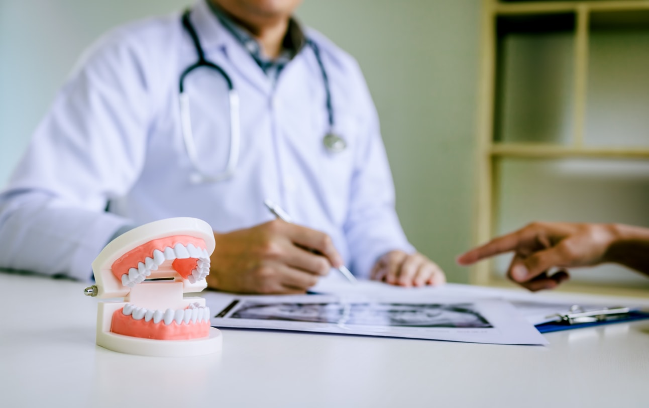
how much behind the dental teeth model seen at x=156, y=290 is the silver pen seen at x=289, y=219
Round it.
32 centimeters.

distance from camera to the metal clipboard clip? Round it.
79 centimeters.

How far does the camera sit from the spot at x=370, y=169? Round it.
144 centimeters.

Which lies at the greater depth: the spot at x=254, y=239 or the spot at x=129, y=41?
The spot at x=129, y=41.

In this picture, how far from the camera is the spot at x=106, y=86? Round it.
118 centimeters.

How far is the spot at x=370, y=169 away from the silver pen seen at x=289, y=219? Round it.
49 centimeters.

